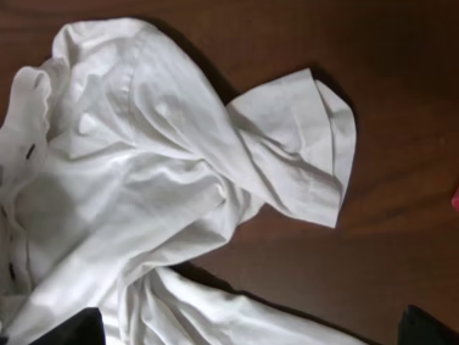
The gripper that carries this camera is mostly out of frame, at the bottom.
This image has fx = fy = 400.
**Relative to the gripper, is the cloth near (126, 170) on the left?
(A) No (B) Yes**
B

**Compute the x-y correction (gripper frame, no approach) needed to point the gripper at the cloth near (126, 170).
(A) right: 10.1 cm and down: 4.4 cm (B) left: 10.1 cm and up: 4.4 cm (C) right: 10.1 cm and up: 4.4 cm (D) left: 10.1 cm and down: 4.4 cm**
D

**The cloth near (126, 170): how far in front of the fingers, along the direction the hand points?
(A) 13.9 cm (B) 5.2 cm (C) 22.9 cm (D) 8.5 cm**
C

